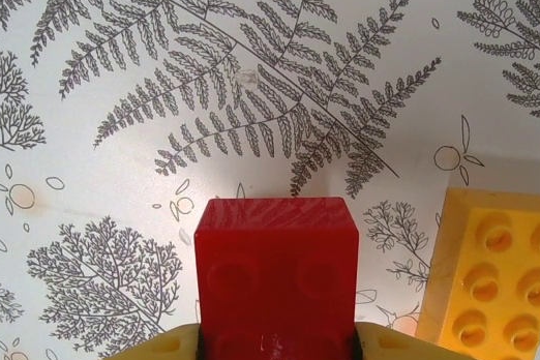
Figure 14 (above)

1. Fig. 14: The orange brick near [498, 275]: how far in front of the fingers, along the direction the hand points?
Roughly 1.1 inches
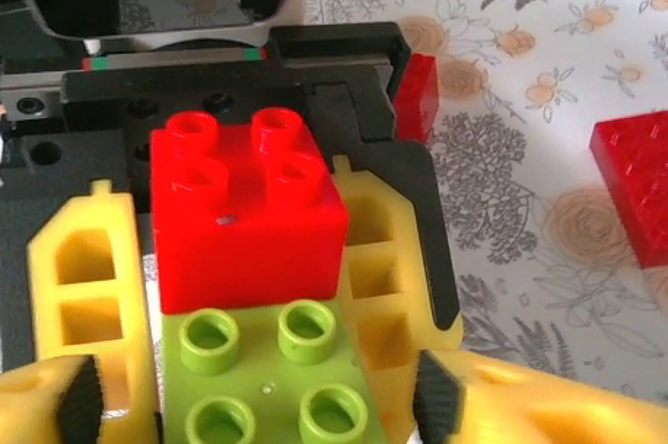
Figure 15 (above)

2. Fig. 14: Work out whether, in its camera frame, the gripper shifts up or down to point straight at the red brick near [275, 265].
Up
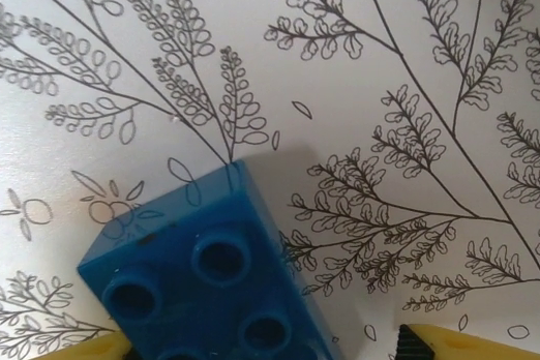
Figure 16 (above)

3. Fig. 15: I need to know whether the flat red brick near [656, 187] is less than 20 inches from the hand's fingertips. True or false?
True
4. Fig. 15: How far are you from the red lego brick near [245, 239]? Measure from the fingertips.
Roughly 0.9 inches
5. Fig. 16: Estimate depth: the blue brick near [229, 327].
Roughly 2.9 inches
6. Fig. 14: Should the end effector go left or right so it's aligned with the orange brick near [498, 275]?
Right
